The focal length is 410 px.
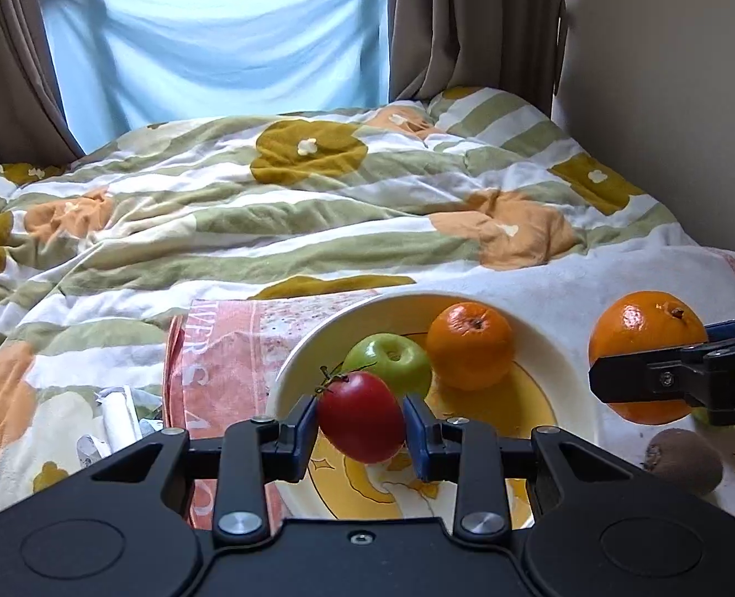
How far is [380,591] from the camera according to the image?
0.047 m

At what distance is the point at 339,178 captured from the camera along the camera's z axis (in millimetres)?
813

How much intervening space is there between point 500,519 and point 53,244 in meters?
0.931

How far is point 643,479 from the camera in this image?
6.6 cm

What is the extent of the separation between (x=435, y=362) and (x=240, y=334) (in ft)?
0.502

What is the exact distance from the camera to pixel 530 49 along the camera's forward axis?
3.890 ft

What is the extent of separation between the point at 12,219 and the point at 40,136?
1.783ft

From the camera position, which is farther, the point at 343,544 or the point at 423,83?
the point at 423,83

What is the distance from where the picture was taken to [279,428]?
0.367 feet

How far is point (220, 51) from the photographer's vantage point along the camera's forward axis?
113.8 cm

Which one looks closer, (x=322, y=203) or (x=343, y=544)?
(x=343, y=544)

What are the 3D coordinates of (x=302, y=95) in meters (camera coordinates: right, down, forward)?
(-0.227, -0.720, 1.318)

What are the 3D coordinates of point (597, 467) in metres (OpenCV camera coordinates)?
(0.055, 0.039, 0.081)

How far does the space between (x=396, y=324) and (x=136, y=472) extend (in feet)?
0.730

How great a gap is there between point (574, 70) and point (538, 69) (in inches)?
5.25

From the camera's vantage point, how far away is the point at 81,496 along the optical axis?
0.057 metres

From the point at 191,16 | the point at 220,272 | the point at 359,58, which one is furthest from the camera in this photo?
the point at 359,58

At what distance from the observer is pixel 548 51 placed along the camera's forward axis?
3.795 feet

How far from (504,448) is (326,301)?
0.279 m

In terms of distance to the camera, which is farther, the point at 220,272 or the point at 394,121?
the point at 394,121

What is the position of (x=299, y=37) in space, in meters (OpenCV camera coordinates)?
(-0.226, -0.889, 1.185)

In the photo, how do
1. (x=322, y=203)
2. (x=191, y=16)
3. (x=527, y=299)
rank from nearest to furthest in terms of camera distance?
(x=527, y=299), (x=322, y=203), (x=191, y=16)

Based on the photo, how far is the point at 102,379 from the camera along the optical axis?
495 millimetres
